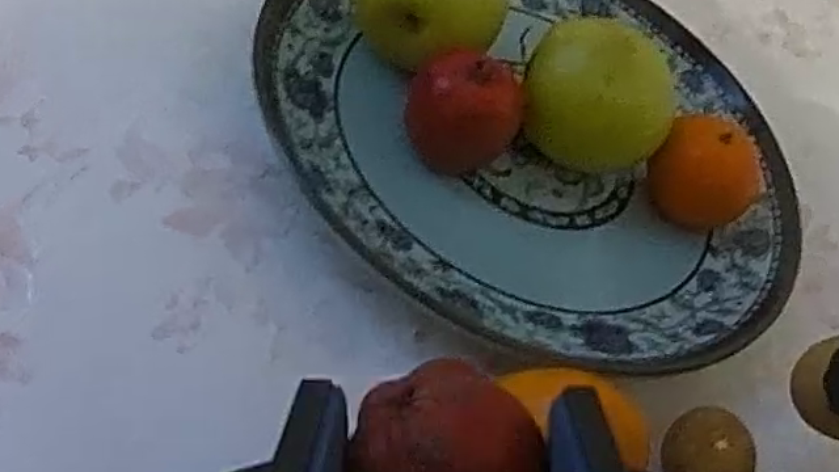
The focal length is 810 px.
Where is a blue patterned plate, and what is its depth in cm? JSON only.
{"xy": [434, 268], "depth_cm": 19.5}
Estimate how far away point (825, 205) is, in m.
0.289
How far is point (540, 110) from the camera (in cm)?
21.8
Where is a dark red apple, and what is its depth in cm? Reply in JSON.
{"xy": [445, 459], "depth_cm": 11.1}
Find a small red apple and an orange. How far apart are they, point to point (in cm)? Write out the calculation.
Small red apple: pixel (462, 112), depth ≈ 20.4 cm
Orange: pixel (703, 168), depth ≈ 22.5 cm
Difference in the image plane ≈ 7.1 cm
Depth difference = 22.5 - 20.4 = 2.1 cm
Straight-line distance = sqrt(difference in the image plane^2 + depth difference^2) = sqrt(7.1^2 + 2.1^2) = 7.4 cm
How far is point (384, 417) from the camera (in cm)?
11.5
